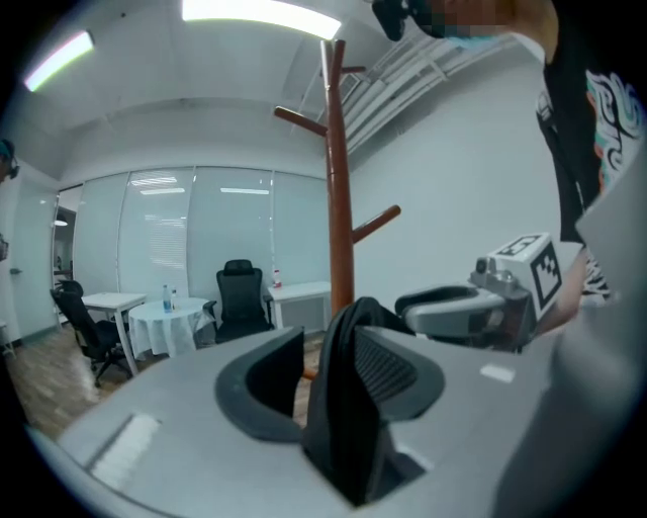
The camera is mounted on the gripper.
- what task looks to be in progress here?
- hanging a black item on a coat rack
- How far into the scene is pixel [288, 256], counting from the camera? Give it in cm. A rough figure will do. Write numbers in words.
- two hundred five centimetres
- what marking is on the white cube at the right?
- It has black-and-white square fiducial-style markers on its faces.
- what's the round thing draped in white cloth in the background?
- a small table
